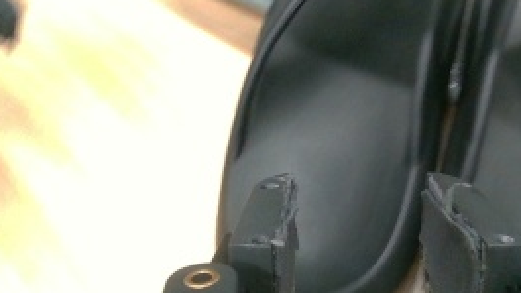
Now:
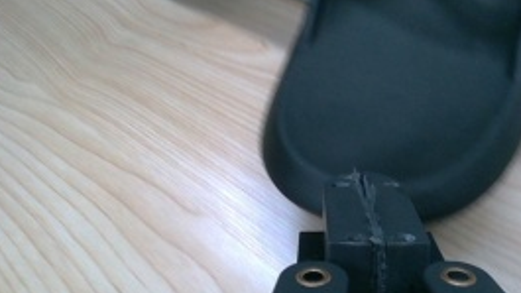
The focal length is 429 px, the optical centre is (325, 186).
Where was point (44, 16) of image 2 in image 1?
[134, 80]
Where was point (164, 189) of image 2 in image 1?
out of view
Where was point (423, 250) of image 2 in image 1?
on the gripper
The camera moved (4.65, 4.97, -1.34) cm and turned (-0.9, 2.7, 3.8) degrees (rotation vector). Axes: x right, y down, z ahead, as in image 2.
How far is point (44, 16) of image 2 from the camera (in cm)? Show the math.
Match in image 1: (134, 80)
Lens distortion: small
Corrected for the turn = (134, 80) rotated by (0.9, -2.7, -3.8) degrees = (101, 84)
Parallax in y = 84 - 16 = 68 px
Pixels from centre = 84 - 186 = -102 px
Depth = (focal length * move down - pixels from centre * move ahead) / parallax = (429 * 4.97 - (-102) * (-1.34)) / 68 = (2132.13 - 136.68) / 68 = 1995.45 / 68 = 29.3 cm
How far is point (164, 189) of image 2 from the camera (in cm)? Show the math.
Match in image 1: out of view, so can't triangulate
Depth ~ 19.3 cm
